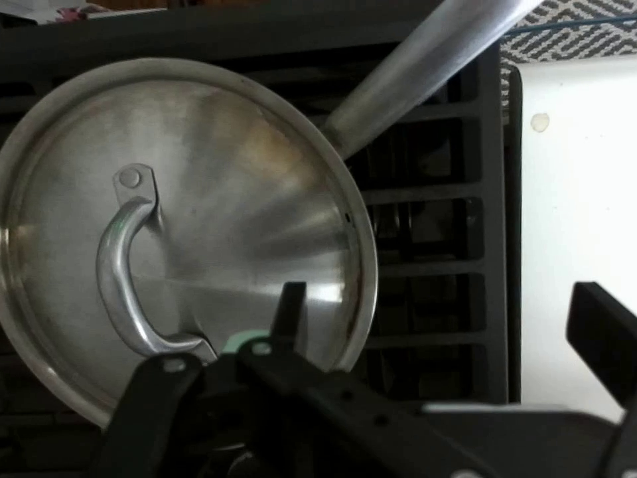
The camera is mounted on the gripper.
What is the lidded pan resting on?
a dark stove grate
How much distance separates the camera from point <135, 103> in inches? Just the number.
9.0
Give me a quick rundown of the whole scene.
A lidded metal pan with a long handle sits on a dark stove grate, seen from above. A white surface with a small stain is to the right, with some black-and-white patterned material behind it. Black gripper parts cover some of the bottom of the view.
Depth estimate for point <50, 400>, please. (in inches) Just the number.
16.4
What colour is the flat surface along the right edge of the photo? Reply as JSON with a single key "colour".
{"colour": "white"}
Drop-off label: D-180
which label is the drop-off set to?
The drop-off label is D-180.
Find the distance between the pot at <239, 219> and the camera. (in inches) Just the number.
9.0
